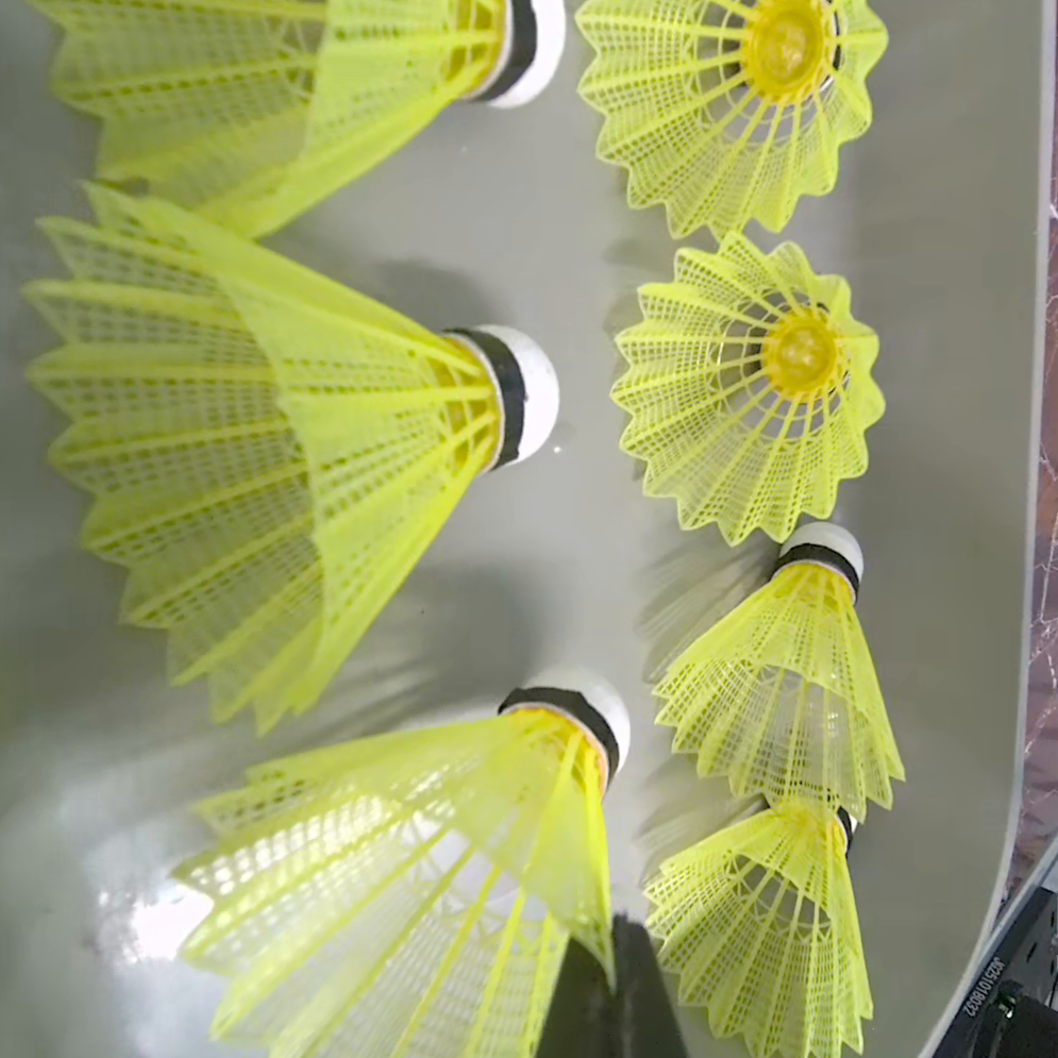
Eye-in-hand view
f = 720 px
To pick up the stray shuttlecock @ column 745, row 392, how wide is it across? 6.0 centimeters.
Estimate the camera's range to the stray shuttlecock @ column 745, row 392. 20.4 centimeters.
